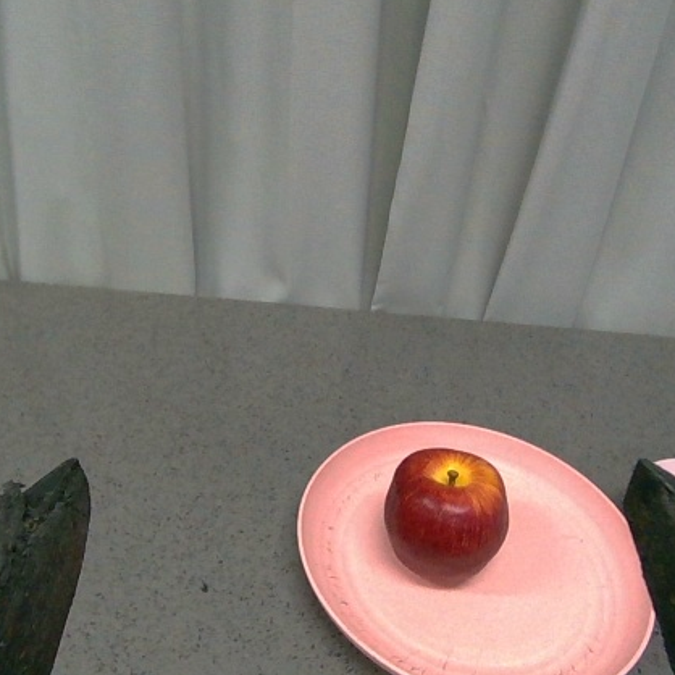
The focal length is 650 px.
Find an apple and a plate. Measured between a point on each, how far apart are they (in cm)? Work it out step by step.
Apple: at (448, 498), depth: about 38.1 cm
Plate: at (548, 627), depth: about 39.5 cm
Gap in the image plane: about 10.6 cm
Depth gap = 39.5 - 38.1 = 1.4 cm
Total distance = sqrt(gap in the image plane^2 + depth gap^2) = sqrt(10.6^2 + 1.4^2) = 10.7 cm
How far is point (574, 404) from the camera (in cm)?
60.5
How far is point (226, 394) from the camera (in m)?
0.591
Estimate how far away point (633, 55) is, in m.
0.559
